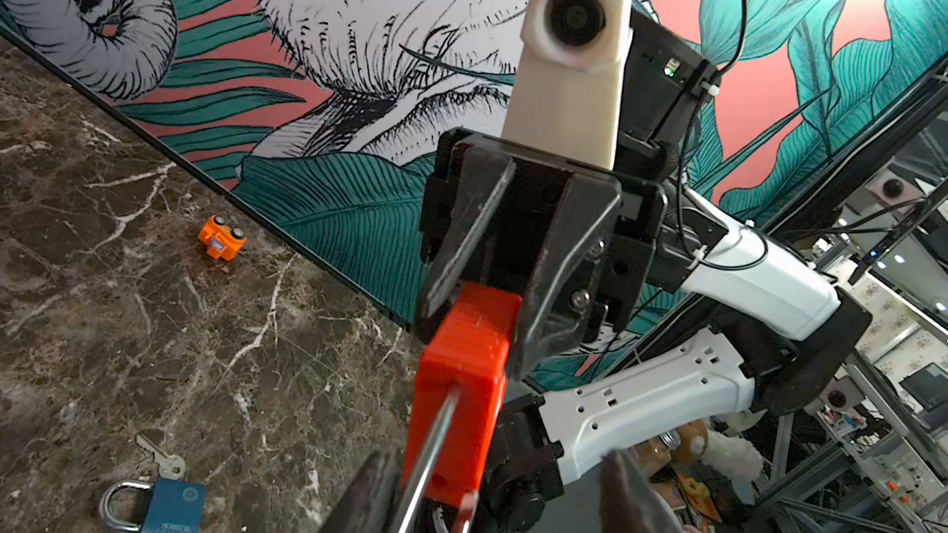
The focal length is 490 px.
- If the camera pans steadily, which direction, right or left, keeps the silver key seen at (170,465) in view the longest?
= left
- Is the claim 'the blue padlock is not on the left side of the photo' correct?
= no
- Is nudging the silver key seen at (170,465) to the right in the camera frame the way to close the gap between it and the gripper?
= yes
- If this photo were rotated 180 degrees, would the blue padlock end up left of centre?
= no
